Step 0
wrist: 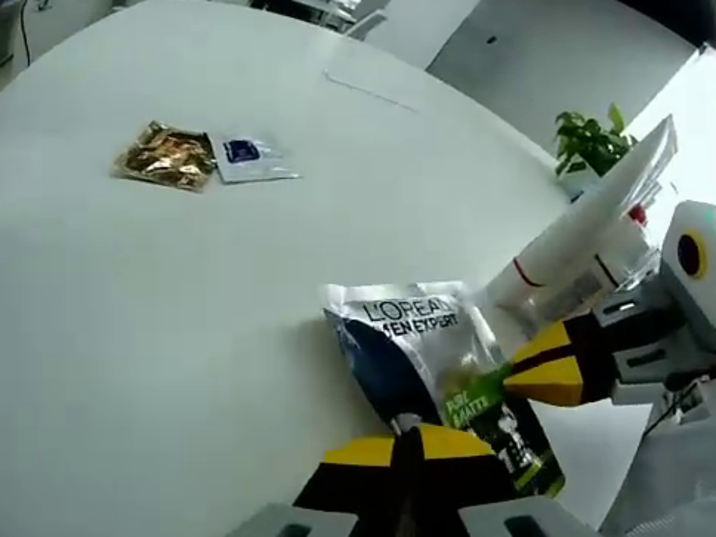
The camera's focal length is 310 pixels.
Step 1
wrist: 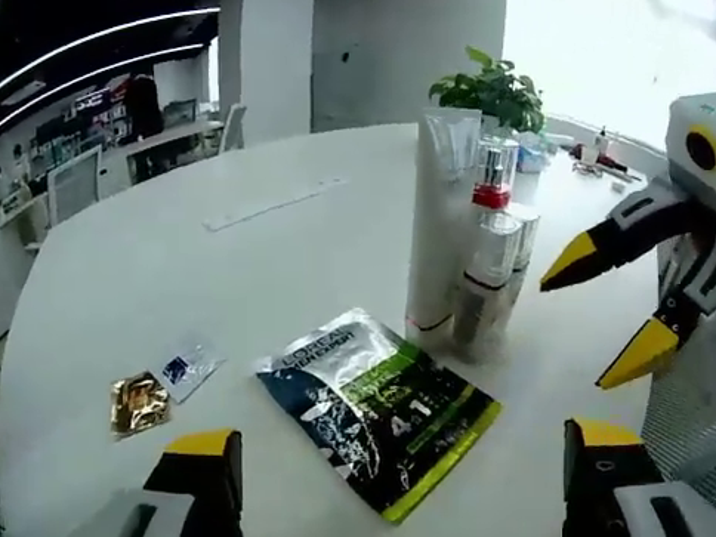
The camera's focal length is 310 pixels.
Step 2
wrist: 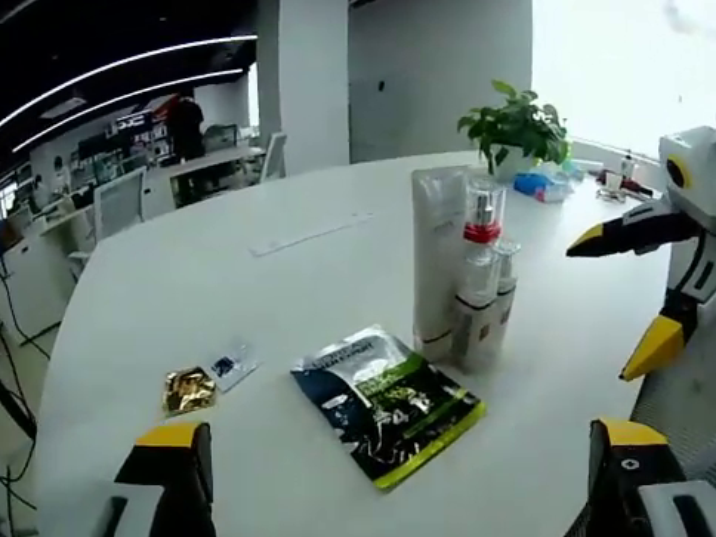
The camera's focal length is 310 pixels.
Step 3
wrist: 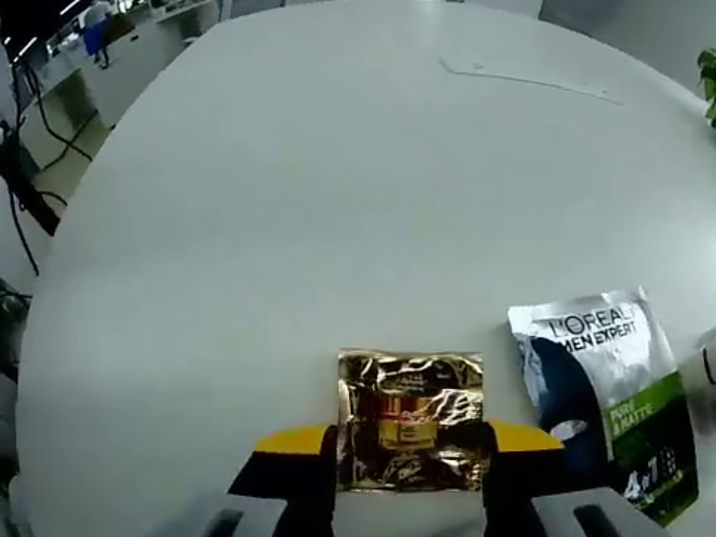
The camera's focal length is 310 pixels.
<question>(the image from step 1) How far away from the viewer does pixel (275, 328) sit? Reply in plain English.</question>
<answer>Around 28 cm.</answer>
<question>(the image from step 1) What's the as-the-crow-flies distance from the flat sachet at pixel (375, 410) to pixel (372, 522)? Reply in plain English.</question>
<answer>Close to 8 cm.</answer>
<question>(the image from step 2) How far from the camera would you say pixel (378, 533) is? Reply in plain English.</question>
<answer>It's 16 cm away.</answer>
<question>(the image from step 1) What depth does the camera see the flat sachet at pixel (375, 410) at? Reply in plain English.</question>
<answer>About 20 cm from the camera.</answer>
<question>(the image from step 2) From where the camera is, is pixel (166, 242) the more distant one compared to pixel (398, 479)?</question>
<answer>yes</answer>
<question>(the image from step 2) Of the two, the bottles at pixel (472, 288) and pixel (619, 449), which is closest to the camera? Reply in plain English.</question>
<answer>Pixel (619, 449), it seems.</answer>
